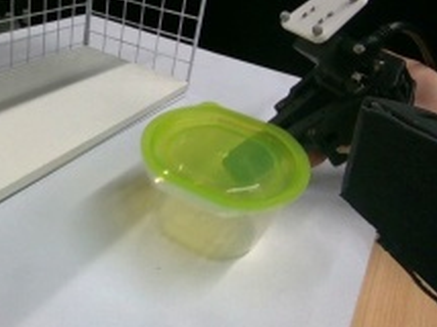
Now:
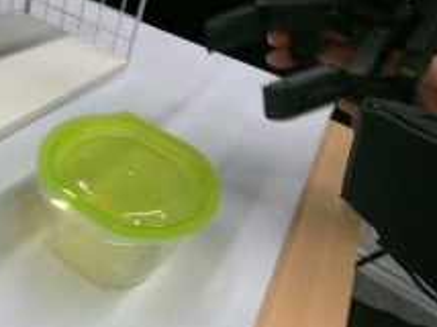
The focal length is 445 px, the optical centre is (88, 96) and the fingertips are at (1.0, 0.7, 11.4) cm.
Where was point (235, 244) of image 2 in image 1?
[331, 219]
